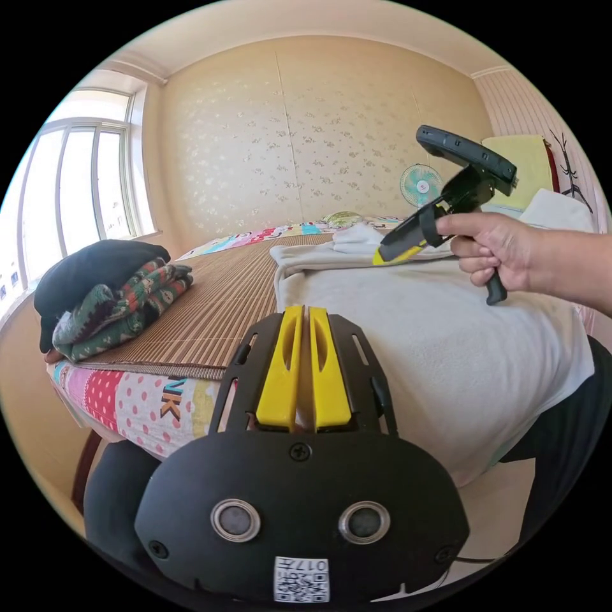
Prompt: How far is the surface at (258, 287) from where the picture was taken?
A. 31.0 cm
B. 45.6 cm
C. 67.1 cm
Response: A

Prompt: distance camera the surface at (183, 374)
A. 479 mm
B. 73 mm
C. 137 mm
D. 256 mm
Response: C

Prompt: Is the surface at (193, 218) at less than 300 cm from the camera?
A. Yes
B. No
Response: A

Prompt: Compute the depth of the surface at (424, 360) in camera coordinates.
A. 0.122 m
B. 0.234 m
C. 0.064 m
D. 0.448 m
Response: A

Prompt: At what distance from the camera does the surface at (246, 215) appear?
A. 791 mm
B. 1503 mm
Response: B

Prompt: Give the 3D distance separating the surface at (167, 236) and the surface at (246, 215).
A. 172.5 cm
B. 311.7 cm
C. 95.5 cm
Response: C

